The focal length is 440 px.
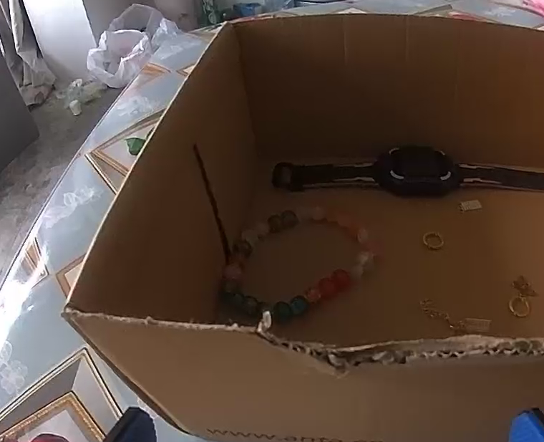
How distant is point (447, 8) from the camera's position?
0.571m

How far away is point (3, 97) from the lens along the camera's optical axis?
1337mm

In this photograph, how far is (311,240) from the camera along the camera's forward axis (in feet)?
0.889

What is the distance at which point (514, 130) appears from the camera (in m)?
0.278

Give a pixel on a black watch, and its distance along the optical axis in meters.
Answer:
[420,173], 0.283 meters

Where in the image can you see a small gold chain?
[452, 324]

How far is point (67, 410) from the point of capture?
21.5 cm

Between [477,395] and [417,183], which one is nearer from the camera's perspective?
[477,395]

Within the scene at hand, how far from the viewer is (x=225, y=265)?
258mm

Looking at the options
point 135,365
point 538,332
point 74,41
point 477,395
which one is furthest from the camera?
point 74,41

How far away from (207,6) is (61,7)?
71.3cm

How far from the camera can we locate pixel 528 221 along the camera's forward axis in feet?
0.848

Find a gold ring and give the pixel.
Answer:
(432, 241)

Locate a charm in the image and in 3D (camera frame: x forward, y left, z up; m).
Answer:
(518, 300), at (0.218, -0.139, -0.041)

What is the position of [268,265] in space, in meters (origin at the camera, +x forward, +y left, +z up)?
(0.262, 0.002, -0.026)

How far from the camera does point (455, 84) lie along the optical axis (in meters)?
0.268

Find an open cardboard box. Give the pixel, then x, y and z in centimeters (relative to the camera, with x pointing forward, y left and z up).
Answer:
(470, 407), at (12.1, -6.3, -5.9)

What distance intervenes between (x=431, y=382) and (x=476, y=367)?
1.5cm

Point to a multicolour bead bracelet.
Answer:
[298, 271]

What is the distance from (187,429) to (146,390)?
0.047 metres

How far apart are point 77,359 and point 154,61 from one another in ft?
1.361

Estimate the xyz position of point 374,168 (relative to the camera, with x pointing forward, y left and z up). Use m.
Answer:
(0.298, -0.070, 0.037)

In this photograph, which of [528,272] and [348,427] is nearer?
[348,427]
